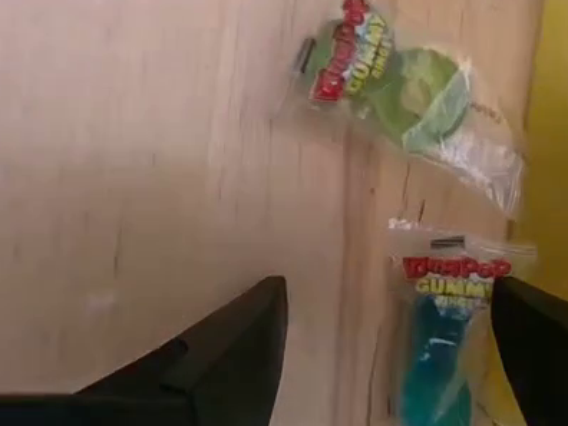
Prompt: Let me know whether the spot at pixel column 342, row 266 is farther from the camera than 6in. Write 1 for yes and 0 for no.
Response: 0

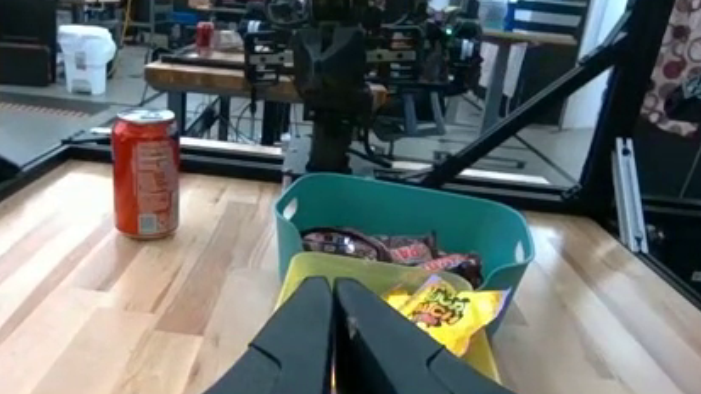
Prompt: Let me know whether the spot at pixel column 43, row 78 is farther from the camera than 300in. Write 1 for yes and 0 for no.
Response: 0

